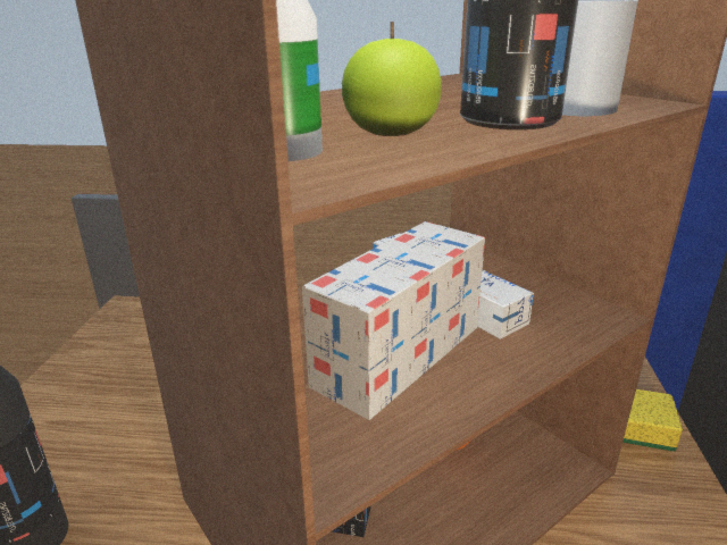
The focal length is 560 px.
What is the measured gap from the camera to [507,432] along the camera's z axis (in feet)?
2.352

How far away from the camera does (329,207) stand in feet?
0.859

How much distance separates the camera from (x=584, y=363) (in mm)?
500

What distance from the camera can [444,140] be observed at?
1.212ft

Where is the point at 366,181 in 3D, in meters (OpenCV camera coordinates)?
(0.001, -0.048, 0.292)

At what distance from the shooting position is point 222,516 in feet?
1.653

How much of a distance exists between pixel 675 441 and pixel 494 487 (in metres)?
0.238

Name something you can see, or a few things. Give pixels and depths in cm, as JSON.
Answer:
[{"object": "box", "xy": [391, 315], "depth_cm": 41.5}]

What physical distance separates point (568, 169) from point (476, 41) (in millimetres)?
253

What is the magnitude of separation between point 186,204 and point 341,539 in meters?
0.405

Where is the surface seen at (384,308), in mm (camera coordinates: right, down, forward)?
(15, 26, 405)

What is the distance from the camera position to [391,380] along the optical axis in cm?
44.3

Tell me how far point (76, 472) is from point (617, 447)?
2.082 feet

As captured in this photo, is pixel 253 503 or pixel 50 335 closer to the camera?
pixel 253 503

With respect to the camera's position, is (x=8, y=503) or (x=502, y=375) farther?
(x=8, y=503)

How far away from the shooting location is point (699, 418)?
3.229ft

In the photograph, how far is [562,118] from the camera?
427 mm
